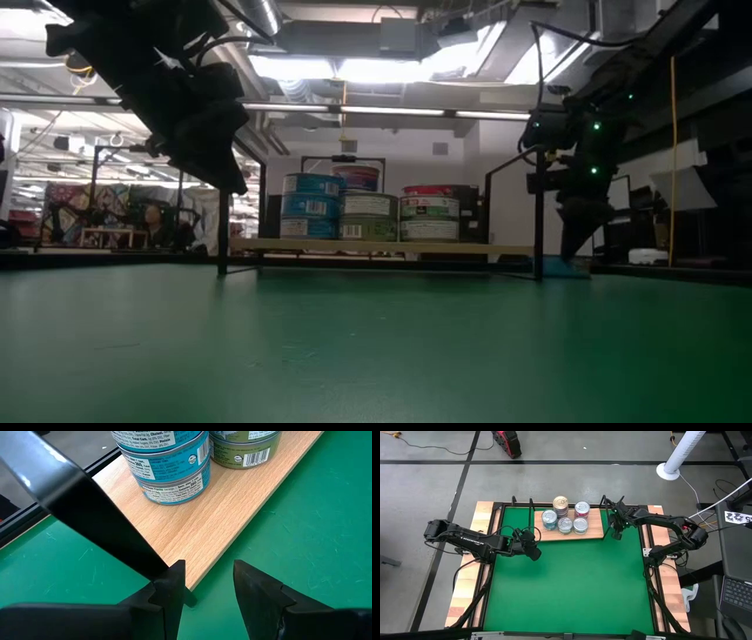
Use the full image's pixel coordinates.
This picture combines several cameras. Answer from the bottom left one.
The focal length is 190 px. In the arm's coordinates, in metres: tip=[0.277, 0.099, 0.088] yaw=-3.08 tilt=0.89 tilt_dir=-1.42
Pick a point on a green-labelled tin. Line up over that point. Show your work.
Green-labelled tin: pixel (244, 448)
Where the gripper would land: (209, 604)
Error right in the picture ~ 0.046 m
Error up in the picture ~ 0.136 m
Picture right, in the arm's axes = (cos(yaw), sin(yaw)) = (cos(-3.08), sin(-3.08)) = (-0.998, -0.062)
Picture up, in the arm's axes = (-sin(yaw), cos(yaw)) = (0.062, -0.998)
Move = error right * picture right + error up * picture up = 0.046 * (-0.998, -0.062) + 0.136 * (0.062, -0.998) = (-0.037, -0.139) m
New position = tip + move = (0.277, 0.099) + (-0.037, -0.139) = (0.240, -0.040) m
Distance to move = sqrt((-0.037)**2 + (-0.139)**2) = 0.144 m
Lined up before moving (within 0.02 m)? 0.144 >= 0.02, so no
